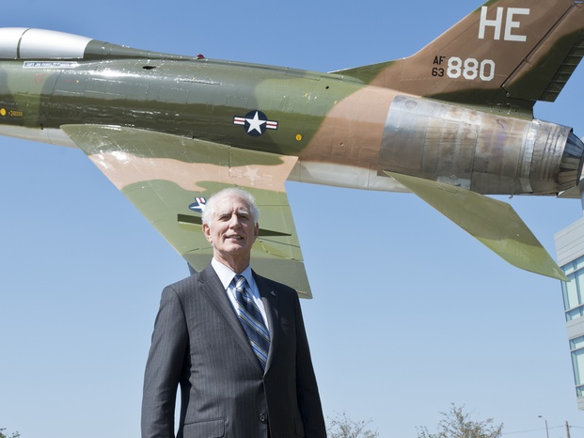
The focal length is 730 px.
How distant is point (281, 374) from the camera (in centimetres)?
362

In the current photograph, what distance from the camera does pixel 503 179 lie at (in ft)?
34.2

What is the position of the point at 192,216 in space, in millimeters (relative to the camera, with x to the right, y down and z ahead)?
(-1286, -30, 9305)

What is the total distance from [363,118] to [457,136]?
136 cm

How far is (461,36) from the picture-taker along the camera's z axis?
37.6ft

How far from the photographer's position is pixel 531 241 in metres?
9.82

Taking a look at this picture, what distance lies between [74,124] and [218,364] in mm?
8969

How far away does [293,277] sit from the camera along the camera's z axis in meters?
8.36

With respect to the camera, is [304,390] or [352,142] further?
[352,142]

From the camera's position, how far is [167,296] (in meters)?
3.74

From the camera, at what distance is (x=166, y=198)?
383 inches

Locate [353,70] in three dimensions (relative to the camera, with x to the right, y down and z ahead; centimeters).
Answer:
(96, -238, 1175)

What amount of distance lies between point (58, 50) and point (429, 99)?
626cm

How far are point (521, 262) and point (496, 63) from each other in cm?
344

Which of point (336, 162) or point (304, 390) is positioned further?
point (336, 162)

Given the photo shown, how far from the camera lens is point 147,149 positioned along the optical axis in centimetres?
1091

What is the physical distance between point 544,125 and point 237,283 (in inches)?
313

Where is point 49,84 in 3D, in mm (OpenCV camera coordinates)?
(-4036, -2247, 11875)

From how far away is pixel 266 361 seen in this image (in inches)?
141

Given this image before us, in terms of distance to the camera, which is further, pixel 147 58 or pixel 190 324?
pixel 147 58

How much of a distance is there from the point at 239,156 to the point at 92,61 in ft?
10.9
